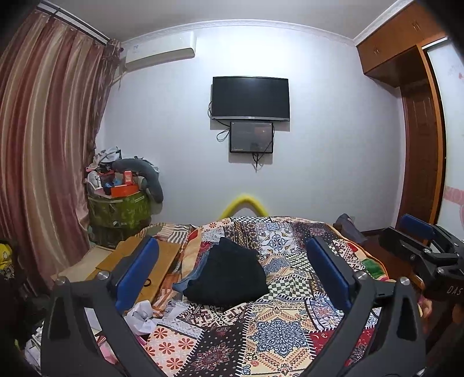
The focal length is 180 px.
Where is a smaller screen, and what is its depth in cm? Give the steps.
Location: (251, 137)
Edges: (229, 137), (272, 137)
Size in the image = 272 - 229 = 43 px
Real size: about 39.2 cm
Distance = focal length * real size / size in the image = 180 * 39.2 / 43 = 164.1 cm
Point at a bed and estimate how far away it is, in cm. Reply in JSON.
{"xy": [278, 333], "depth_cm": 28.0}
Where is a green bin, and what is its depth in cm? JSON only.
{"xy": [119, 212], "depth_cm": 133.0}
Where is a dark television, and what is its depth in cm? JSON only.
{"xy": [251, 97], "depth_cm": 148.7}
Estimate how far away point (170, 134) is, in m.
1.642
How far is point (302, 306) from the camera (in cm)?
39.0
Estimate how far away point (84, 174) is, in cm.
133.7
